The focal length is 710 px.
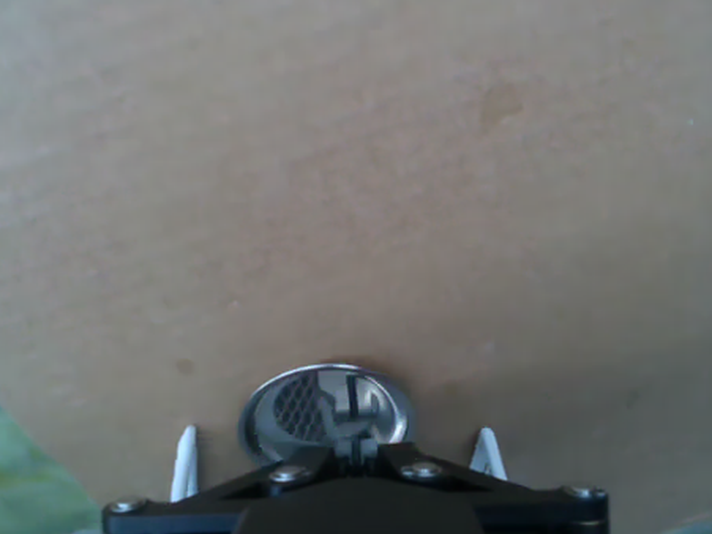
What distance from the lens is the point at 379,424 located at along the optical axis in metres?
0.257

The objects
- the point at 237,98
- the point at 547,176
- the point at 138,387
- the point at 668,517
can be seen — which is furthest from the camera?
the point at 668,517

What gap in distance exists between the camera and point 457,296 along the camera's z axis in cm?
23.1

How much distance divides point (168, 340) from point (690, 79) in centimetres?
17.3

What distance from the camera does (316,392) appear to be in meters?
0.248

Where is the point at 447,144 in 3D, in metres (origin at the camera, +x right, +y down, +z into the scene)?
(0.025, -0.034, 0.197)

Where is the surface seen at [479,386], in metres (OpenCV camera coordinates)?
(0.045, 0.043, 0.258)

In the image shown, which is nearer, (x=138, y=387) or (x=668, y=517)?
(x=138, y=387)

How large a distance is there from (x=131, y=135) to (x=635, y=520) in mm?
272

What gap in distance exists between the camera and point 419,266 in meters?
0.222

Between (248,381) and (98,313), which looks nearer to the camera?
(98,313)

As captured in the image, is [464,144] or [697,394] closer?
[464,144]

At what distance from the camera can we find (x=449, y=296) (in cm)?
23.1

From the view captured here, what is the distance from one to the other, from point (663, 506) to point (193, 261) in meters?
0.238

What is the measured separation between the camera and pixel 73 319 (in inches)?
8.86

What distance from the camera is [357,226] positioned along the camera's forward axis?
0.211 m

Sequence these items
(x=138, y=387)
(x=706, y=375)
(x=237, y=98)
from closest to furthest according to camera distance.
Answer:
1. (x=237, y=98)
2. (x=138, y=387)
3. (x=706, y=375)

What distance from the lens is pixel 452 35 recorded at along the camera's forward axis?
0.178 metres

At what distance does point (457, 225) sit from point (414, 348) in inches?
2.02

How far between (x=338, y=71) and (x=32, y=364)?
5.52 inches

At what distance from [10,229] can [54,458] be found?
0.103 m

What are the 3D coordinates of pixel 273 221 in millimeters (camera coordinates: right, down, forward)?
(-24, -13, 208)

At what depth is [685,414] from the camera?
0.279 metres
